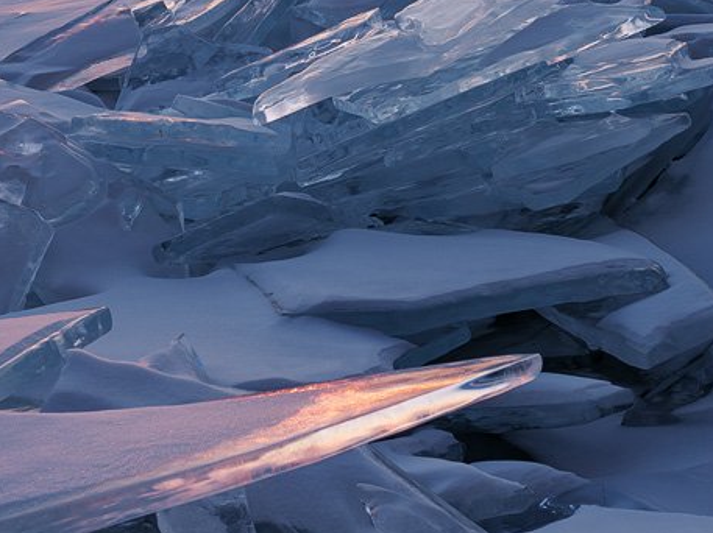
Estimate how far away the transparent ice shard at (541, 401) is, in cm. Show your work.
Edge pixels: (449, 416), (632, 404)
Actual size ≈ 23.5 cm
Size in pixels = sqrt((632 - 449)^2 + (416 - 404)^2) = 183 px
Focal length ≈ 1190 px
Depth = focal length * actual size / size in pixels = 1190 * 23.5 / 183 = 152.8 cm
